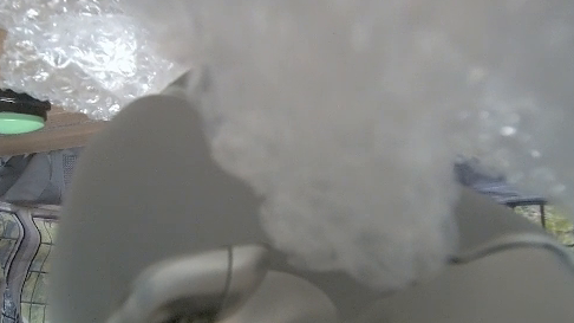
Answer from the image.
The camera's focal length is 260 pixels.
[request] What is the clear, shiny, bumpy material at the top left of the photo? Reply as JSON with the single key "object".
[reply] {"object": "bubble wrap"}
[request] Pixel (27, 193) — depth? Use cm. Use a full sentence.
[reply] The range from the camera to pixel (27, 193) is 73.3 centimeters.
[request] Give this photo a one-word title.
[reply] Packaging
[request] Distance of the green push button at (1, 117) from the lens? Use cm. Use a full sentence.
[reply] The camera is separated from the green push button at (1, 117) by 27.1 centimeters.
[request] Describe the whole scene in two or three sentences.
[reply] Clear, crinkly plastic packaging fills the top and middle of the view, very close to the camera and partly blurred. Behind it are smooth grey shapes, with a pale curved part at the bottom. At the left edge there is a round black object with a light green face near a brown surface, and dark wire mesh shows lower down.
[request] Quick check: how far is pixel (27, 193) from the green push button at (1, 117)? Use cm. Use a full sentence.
[reply] The straight-line distance between pixel (27, 193) and the green push button at (1, 117) is 68.1 centimeters.
[request] I'd like to know how much farther pixel (52, 133) is than pixel (4, 107) from where the camera is. Use cm. Use a full sentence.
[reply] The camera's distance to pixel (52, 133) is greater than its distance to pixel (4, 107) by 24.5 centimeters.
